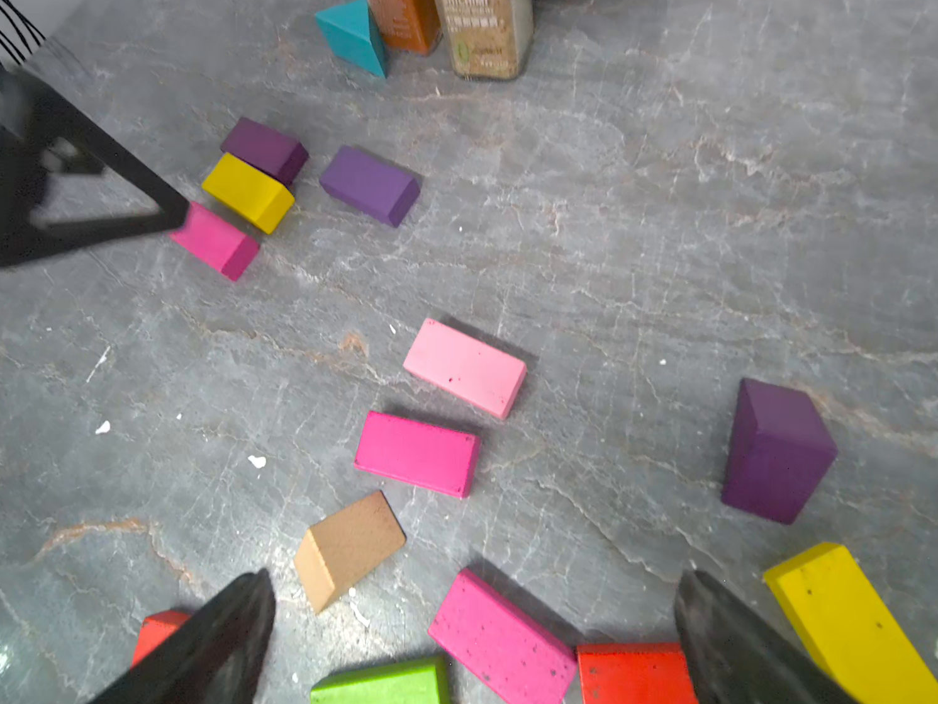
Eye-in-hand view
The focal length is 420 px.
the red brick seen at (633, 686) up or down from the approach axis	down
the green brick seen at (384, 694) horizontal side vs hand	left
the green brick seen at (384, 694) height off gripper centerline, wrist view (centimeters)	12.0 down
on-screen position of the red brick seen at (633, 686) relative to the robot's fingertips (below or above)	below
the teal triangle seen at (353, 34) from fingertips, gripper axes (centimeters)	8.6 to the left, 14.0 up, 28.8 forward
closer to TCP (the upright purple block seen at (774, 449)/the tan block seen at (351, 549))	tan block
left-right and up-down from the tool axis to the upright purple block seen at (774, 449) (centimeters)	12.3 to the right, 2.3 down
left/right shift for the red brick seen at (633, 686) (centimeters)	6.3 to the right
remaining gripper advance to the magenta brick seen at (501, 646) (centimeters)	4.7
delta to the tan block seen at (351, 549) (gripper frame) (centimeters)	5.9 to the left, 7.9 down, 7.7 forward
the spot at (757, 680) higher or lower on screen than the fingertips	lower
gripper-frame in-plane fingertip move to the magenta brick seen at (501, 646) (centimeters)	1.1 to the right, 9.8 down
